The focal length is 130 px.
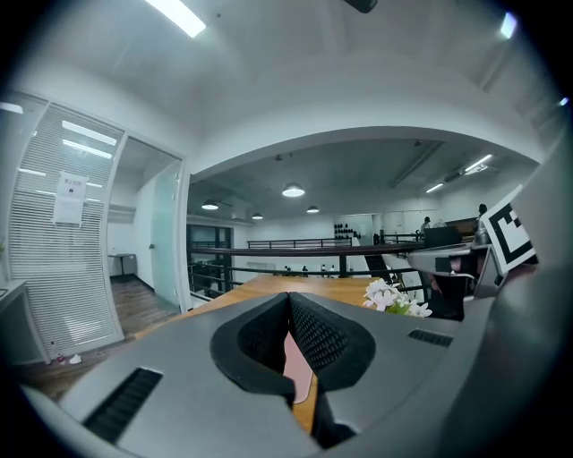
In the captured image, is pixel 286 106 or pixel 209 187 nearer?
pixel 286 106

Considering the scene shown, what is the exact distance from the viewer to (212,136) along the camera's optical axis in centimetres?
190.5

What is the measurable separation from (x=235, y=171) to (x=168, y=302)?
418.7cm

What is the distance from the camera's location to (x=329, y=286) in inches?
33.87

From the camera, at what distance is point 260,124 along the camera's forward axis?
156.5cm

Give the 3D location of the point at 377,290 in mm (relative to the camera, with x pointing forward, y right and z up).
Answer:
(403, 321, -222)

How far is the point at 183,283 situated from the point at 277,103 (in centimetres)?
298.9

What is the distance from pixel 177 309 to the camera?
5.360 ft

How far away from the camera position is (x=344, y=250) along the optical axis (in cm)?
118.8

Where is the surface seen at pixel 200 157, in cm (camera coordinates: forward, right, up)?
(193.9, -145.4, 119.5)

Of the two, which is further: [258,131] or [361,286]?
[258,131]

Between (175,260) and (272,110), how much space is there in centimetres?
256.6

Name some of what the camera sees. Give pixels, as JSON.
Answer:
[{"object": "mat", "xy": [299, 368]}]

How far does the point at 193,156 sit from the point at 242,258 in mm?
7625

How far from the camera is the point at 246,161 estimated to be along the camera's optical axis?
5.791ft

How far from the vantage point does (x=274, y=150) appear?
1581 mm

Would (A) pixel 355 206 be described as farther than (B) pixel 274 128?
Yes

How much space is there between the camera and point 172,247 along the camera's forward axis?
1672 millimetres
